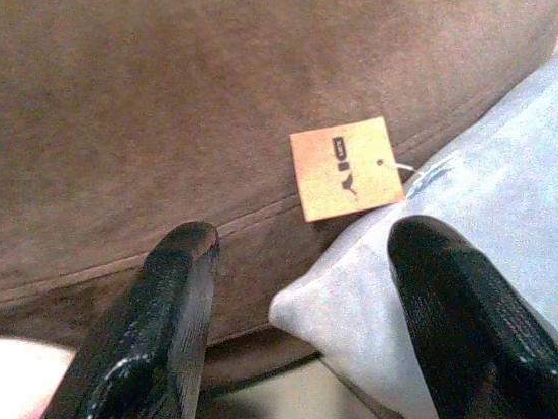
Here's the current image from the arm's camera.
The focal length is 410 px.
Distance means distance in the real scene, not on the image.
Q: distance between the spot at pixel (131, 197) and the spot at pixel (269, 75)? around 3.3 inches
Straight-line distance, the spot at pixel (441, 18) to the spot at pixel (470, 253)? around 6.9 inches
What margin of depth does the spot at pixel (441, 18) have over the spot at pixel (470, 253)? around 5.2 inches
